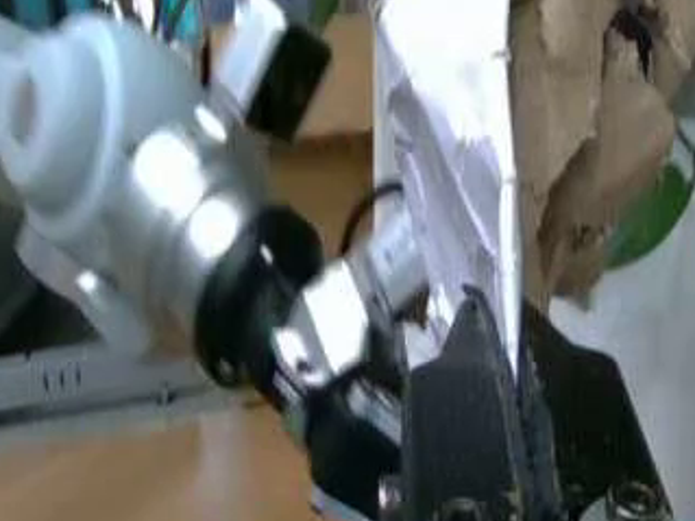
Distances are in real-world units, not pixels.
(1) What is the distance between pixel <630, 358> and pixel <120, 120>, measured point to point?
Solution: approx. 23.2 inches
(2) From pixel <441, 410>, how far is pixel <210, 160>?
Solution: approx. 9.6 inches
(3) If I'm looking through this camera, how far away is pixel <175, 236>?
Solution: approx. 13.0 inches
(4) How far does pixel <31, 179> sit from pixel <175, 236>?
Solution: approx. 3.0 inches
(5) I'd like the distance from the camera to pixel <120, 120>.
Solution: approx. 13.7 inches
